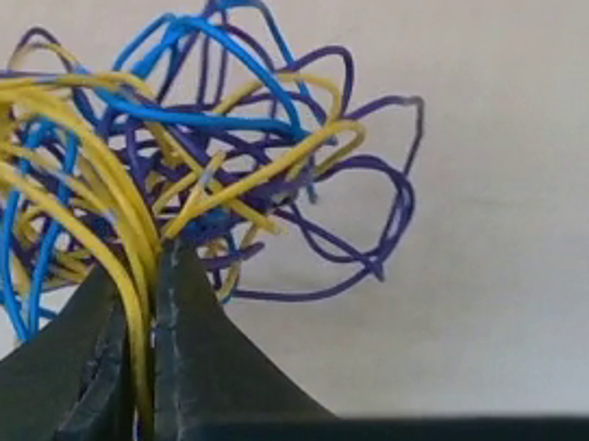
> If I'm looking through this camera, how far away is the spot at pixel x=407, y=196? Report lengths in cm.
26.4 cm.
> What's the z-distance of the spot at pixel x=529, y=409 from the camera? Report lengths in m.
0.240 m.
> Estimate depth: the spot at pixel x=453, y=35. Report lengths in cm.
27.7 cm.
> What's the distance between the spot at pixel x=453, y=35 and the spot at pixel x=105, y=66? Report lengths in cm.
12.0 cm.
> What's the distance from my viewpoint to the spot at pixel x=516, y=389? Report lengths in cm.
24.2 cm.
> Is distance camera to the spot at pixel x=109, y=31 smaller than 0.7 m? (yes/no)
Yes.
